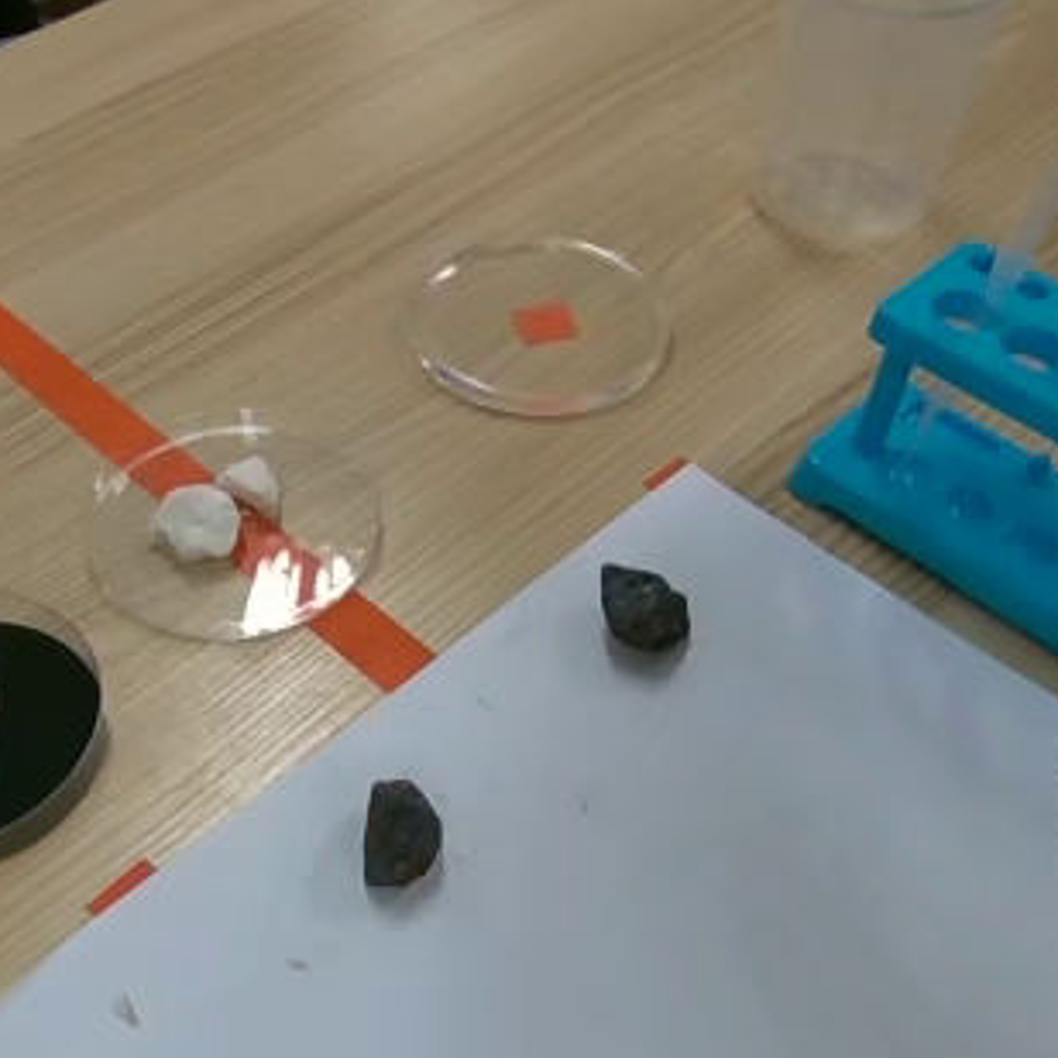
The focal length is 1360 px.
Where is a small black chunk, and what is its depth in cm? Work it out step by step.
Position in the image: (403, 846)
Edge pixels: (403, 781), (403, 884)
Size in pixels = 884 - 781 = 103 px
Actual size ≈ 2.6 cm
Depth = focal length · actual size / size in pixels = 1360 · 2.6 / 103 = 34.3 cm
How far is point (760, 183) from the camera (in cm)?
51.2
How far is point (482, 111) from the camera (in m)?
0.564
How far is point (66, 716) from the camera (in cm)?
37.3
